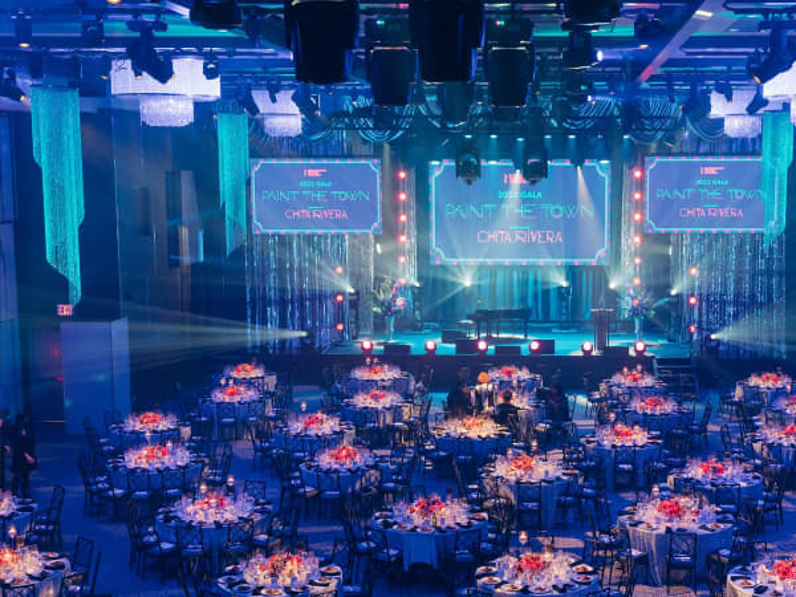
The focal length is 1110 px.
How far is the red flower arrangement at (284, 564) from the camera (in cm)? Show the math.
Edges: (266, 563), (301, 562)
Actual size ≈ 28.2 cm
Size in the image = √((301 - 266)² + (563 - 562)²) = 35 px
Distance from the camera = focal length × actual size / size in the image = 1110 × 28.2 / 35 = 894.3 cm
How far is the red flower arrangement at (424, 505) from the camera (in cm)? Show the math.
Edges: (408, 512), (445, 503)
Actual size ≈ 36.6 cm
Size in the image = √((445 - 408)² + (512 - 503)²) = 38 px
Distance from the camera = focal length × actual size / size in the image = 1110 × 36.6 / 38 = 1069.1 cm
